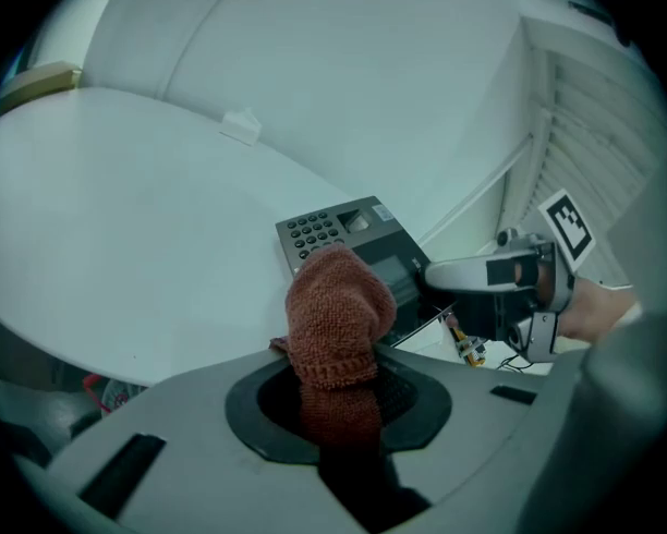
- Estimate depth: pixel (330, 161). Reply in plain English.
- The depth is 63 cm.
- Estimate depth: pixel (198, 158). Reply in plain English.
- 19 cm.
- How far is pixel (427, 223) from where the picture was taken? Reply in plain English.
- Looks like 132 cm.
